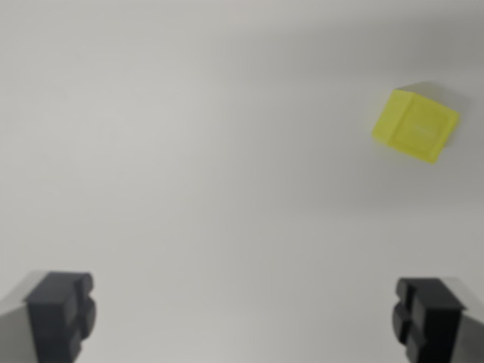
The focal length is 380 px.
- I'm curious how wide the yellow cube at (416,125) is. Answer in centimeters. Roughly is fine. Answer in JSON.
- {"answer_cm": 7}
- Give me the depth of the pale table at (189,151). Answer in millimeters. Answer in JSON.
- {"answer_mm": 440}
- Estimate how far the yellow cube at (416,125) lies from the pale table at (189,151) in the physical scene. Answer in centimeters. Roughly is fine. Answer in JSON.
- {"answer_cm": 24}
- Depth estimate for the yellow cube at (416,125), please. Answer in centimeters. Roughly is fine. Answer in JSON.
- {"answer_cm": 37}
